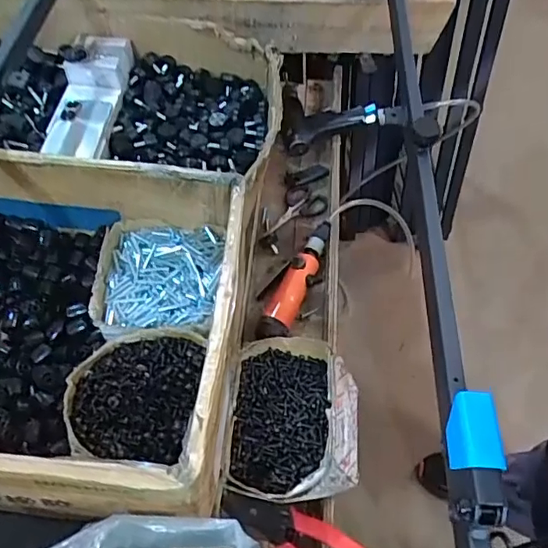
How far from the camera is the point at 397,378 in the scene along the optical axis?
1.447 meters

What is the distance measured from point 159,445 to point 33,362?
0.195 m

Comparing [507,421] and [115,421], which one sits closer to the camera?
[115,421]

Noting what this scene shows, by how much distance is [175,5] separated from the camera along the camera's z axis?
0.872m

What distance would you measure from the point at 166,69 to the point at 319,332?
0.504m

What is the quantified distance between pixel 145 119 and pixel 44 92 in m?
0.170

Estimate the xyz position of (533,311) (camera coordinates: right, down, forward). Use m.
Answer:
(0.790, 0.115, 1.648)

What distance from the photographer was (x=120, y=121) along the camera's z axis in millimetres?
835

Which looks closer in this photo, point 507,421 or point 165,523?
point 165,523

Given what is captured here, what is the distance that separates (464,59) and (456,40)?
11.5cm

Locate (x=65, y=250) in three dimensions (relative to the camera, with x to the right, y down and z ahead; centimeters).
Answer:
(-27.0, -3.1, 70.0)

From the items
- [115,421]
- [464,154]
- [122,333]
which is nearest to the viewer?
[115,421]

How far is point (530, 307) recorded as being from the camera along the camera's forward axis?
5.410 feet

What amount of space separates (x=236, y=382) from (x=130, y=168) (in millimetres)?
271

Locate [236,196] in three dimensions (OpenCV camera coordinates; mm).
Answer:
(-41, -85, 591)

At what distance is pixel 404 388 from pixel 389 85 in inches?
30.11

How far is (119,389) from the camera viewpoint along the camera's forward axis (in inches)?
22.38

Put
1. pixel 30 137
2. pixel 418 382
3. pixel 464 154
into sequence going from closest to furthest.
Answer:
pixel 30 137
pixel 464 154
pixel 418 382

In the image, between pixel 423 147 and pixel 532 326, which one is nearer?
pixel 423 147

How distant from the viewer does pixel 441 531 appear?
118.7 cm

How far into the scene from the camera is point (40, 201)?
671 millimetres

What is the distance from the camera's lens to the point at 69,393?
55.5 centimetres

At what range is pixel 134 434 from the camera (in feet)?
1.780
